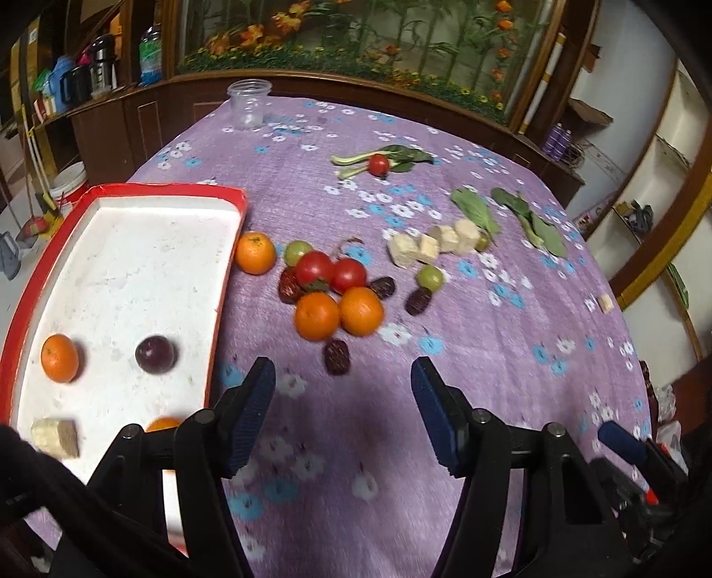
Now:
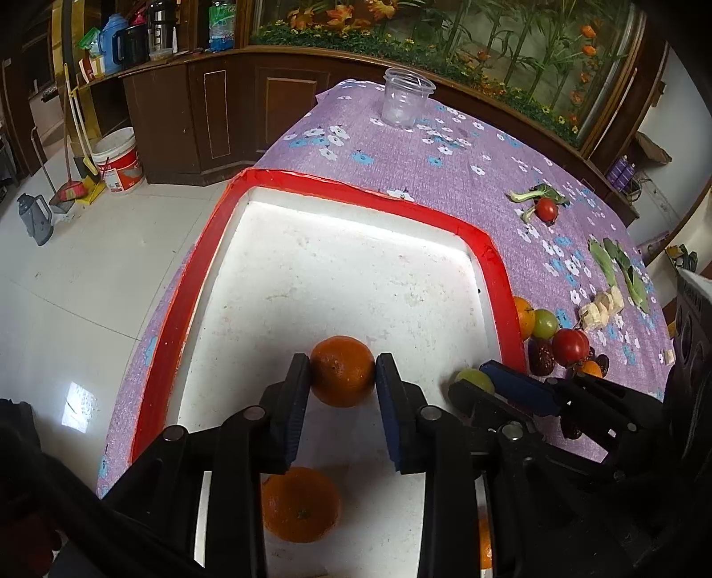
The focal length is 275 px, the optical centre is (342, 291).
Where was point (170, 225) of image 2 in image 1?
hidden
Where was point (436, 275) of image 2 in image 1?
[195, 231]
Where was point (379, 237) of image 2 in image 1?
[163, 213]
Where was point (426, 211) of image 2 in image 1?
[190, 187]
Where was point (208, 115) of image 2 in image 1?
[145, 145]
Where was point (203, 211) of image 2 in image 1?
hidden
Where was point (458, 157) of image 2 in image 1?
[290, 141]
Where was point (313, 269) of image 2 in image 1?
[116, 240]
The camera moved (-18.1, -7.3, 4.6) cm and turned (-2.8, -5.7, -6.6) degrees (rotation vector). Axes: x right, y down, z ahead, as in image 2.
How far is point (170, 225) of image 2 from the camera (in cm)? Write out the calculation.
Same point in image 1: hidden, so can't triangulate
Depth by eye ≈ 113.1 cm
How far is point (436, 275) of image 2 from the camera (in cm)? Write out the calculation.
Same point in image 1: (195, 231)
Lens distortion: too large to triangulate
Depth by eye ≈ 19.9 cm
